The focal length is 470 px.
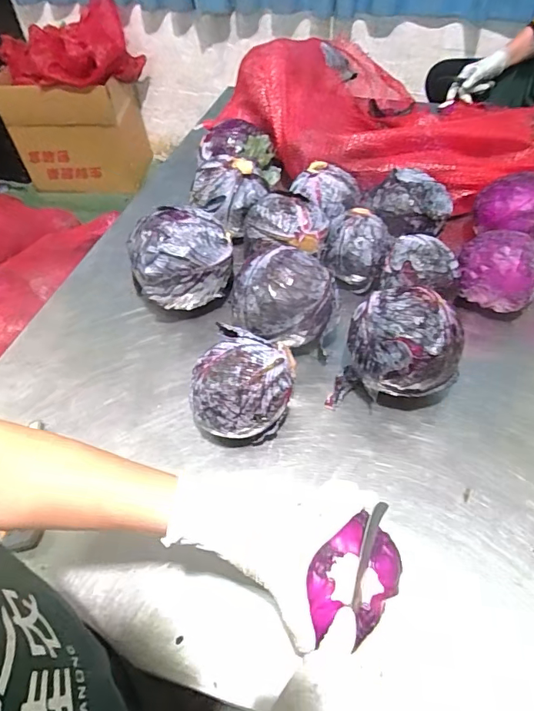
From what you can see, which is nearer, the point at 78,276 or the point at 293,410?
the point at 293,410

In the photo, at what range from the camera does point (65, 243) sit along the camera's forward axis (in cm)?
125.7

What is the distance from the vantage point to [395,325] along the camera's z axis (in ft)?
1.743

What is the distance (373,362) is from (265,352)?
4.99 inches

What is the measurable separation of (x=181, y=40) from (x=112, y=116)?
0.436 metres

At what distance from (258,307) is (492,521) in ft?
1.181

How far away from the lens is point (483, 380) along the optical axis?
638 mm

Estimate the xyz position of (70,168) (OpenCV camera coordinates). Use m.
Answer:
(-0.937, -0.894, 2.195)

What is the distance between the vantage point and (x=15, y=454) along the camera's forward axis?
1.129 feet

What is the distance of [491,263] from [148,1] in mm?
1947

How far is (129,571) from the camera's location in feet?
1.648

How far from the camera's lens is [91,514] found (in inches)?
13.98

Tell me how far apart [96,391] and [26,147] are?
2011mm

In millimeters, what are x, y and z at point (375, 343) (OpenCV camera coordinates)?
(127, -15, 547)

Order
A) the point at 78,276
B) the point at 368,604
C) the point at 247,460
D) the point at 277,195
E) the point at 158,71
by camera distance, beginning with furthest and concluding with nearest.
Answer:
the point at 158,71 > the point at 78,276 > the point at 277,195 > the point at 247,460 > the point at 368,604

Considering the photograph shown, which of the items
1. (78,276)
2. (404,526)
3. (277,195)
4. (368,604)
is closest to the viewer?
(368,604)

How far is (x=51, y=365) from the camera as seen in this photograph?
26.83 inches

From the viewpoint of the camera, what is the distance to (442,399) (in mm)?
615

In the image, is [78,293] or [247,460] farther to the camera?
[78,293]

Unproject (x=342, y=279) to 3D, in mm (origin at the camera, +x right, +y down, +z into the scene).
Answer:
(120, -120, 730)

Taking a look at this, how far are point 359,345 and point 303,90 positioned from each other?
23.59 inches

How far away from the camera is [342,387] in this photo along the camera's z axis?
2.077 feet

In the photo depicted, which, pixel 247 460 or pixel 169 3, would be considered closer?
pixel 247 460
